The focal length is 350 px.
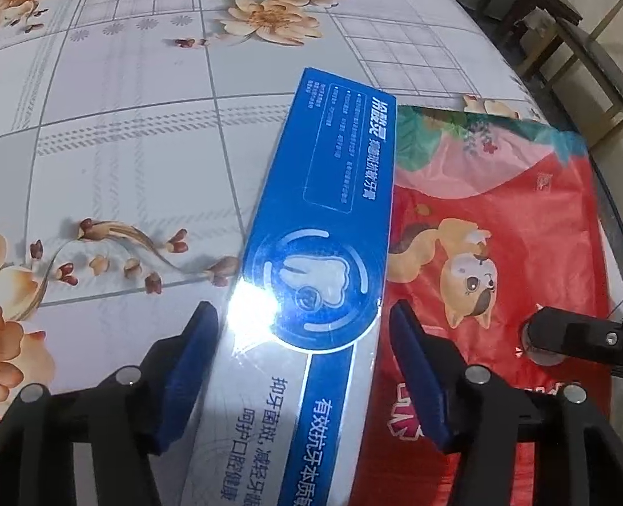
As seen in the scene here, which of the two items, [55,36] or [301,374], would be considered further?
[55,36]

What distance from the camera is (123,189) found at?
0.14m

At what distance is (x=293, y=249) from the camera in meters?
0.14

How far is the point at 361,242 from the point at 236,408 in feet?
0.26

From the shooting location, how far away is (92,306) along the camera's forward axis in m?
0.12

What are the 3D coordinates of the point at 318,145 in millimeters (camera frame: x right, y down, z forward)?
(4, -51, 161)

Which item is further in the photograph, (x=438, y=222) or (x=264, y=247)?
(x=438, y=222)

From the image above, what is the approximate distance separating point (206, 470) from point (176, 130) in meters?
0.15

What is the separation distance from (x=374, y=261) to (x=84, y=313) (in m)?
0.12

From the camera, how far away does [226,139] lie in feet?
0.53

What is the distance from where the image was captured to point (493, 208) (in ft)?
0.55

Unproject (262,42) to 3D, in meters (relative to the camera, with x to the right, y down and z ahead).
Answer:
(-0.032, -0.136, 0.197)

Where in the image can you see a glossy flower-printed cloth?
(132, 115)

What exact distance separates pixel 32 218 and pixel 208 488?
0.13 meters

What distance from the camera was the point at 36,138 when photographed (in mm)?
134

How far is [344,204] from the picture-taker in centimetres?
14.9

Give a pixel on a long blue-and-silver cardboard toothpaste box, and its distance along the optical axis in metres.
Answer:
[333, 213], 0.146 metres

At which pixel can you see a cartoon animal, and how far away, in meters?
[469,283], 0.149 meters

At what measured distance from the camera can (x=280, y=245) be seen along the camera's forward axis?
0.14 m

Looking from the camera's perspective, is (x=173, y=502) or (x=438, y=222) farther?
(x=438, y=222)
